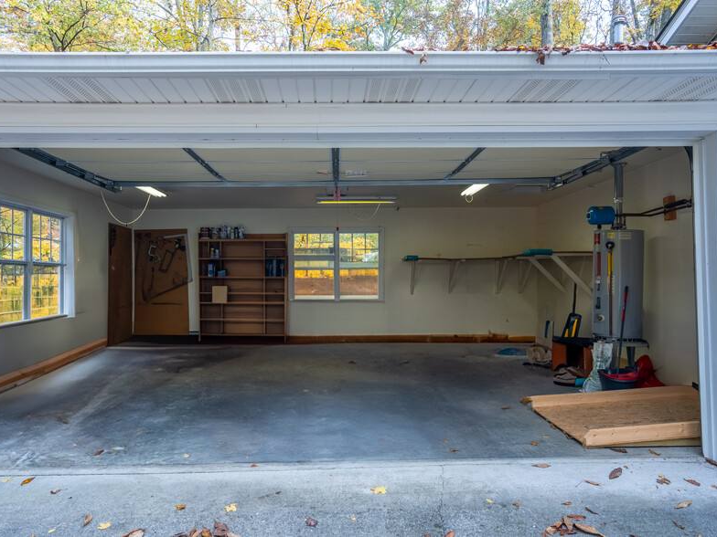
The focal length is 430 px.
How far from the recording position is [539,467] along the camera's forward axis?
2.78 m

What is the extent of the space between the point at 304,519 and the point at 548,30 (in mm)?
10835

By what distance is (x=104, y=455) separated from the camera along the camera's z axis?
302 centimetres

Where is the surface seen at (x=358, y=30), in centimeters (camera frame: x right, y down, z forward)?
(1, -581, 1050)

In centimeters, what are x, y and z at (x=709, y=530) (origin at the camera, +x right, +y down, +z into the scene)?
(171, 128, 214)

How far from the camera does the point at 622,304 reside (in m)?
4.43

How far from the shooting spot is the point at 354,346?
288 inches

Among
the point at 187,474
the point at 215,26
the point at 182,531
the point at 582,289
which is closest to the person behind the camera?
the point at 182,531

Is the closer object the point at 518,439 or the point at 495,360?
the point at 518,439

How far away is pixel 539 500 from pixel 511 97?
231 cm

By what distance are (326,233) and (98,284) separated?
12.4 ft

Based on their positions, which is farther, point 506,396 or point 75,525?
point 506,396

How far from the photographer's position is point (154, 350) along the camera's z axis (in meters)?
6.74

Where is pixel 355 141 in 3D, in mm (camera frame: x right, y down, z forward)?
(-22, -844, 2850)

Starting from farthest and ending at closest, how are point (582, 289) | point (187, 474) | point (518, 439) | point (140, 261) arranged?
point (140, 261), point (582, 289), point (518, 439), point (187, 474)

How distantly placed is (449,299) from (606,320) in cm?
353

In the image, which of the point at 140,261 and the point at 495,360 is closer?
the point at 495,360

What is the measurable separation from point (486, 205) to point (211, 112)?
5845 mm

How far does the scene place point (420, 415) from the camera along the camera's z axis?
3896 mm

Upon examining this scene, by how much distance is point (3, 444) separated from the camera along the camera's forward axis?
10.4 feet

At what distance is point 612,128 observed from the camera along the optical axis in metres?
2.76

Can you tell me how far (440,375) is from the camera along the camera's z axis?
5.37 meters

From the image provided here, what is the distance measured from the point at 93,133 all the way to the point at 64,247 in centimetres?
409
